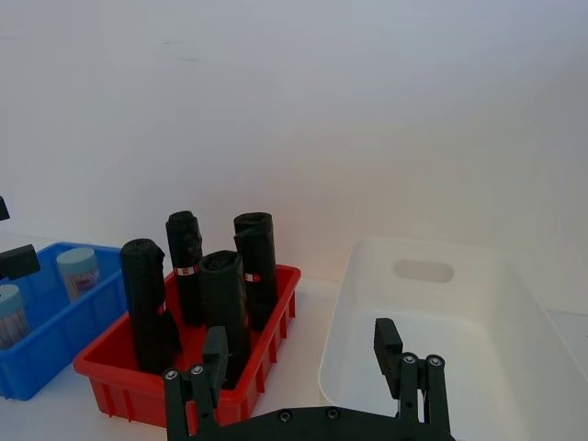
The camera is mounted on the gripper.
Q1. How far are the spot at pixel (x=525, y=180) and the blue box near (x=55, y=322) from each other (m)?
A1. 0.606 m

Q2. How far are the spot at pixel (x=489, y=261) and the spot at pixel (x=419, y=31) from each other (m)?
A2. 0.302 m

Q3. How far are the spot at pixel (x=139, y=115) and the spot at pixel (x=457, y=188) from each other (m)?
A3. 0.515 m

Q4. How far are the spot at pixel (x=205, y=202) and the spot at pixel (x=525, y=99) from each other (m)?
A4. 0.491 m

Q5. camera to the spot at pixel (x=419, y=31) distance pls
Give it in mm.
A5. 447 mm

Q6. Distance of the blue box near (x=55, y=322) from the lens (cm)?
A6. 41.0 cm

